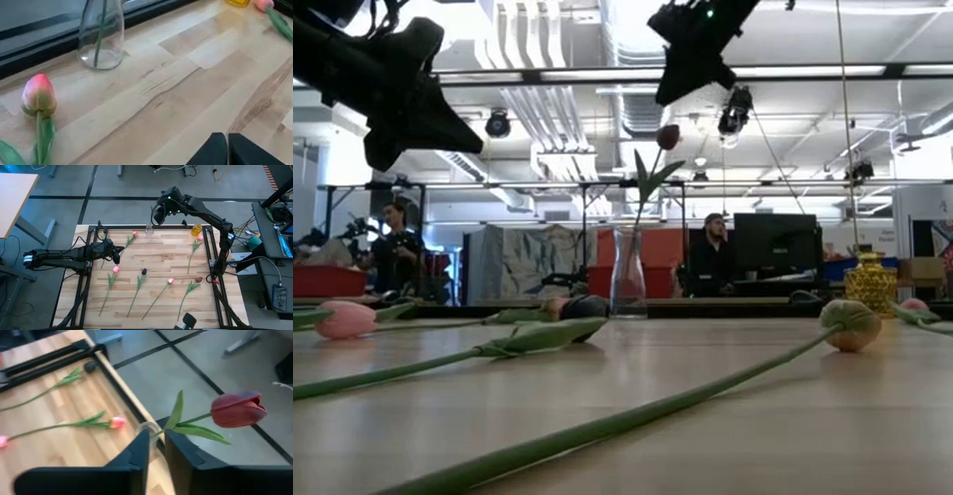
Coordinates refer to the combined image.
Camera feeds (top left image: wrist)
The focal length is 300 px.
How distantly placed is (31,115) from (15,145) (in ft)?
0.115

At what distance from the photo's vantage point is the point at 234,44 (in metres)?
0.510

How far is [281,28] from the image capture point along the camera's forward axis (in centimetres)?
56.8

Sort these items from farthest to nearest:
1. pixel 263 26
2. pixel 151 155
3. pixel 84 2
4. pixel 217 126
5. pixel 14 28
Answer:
pixel 84 2 > pixel 14 28 > pixel 263 26 > pixel 217 126 > pixel 151 155

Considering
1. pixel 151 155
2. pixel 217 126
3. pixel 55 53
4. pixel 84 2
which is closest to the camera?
pixel 151 155

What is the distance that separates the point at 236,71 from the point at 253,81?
1.25 inches

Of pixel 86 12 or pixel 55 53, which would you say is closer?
pixel 86 12

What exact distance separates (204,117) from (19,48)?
0.237m

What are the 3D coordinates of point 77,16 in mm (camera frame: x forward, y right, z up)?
(1985, -420, 412)

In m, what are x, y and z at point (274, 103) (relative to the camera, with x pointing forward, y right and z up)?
(0.416, 0.190, -0.031)

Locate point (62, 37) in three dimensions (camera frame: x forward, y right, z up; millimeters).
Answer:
(415, -106, 58)

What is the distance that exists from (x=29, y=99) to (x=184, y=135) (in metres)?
0.168

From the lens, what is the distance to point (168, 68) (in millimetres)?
432

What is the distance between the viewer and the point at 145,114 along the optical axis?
0.363 m

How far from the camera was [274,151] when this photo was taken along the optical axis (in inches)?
13.80

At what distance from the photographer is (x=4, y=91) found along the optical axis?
0.357 metres

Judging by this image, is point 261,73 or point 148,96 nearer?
point 148,96

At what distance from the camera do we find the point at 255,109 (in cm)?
40.0

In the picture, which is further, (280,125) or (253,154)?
(280,125)

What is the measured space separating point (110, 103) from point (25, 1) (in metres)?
1.842

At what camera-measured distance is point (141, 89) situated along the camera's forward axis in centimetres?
39.2

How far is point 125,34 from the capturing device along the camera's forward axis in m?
0.473

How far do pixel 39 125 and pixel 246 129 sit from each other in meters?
0.240
